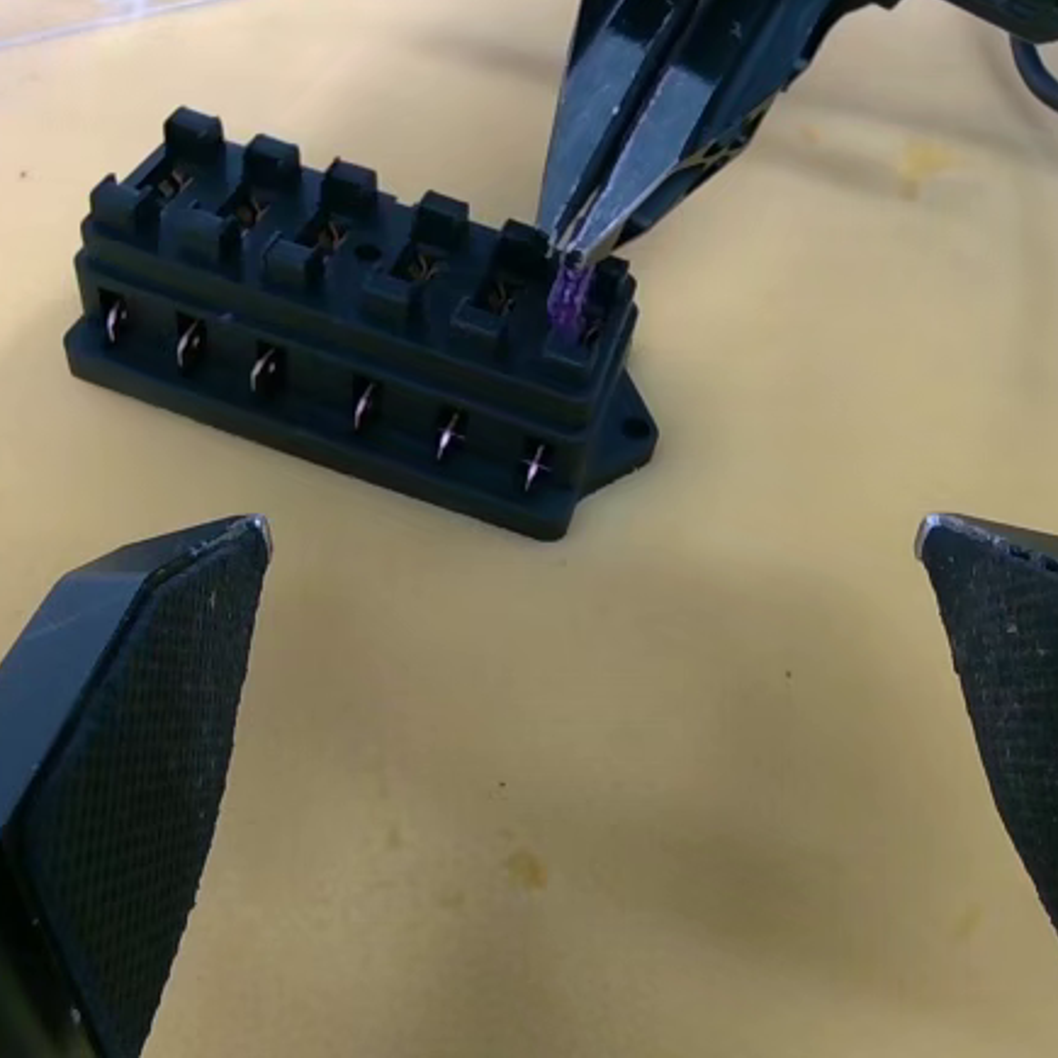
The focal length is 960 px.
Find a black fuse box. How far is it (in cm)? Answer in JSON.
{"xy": [331, 322], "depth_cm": 15.4}
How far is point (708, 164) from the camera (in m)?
0.152
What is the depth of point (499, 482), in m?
0.160
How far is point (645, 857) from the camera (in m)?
0.130
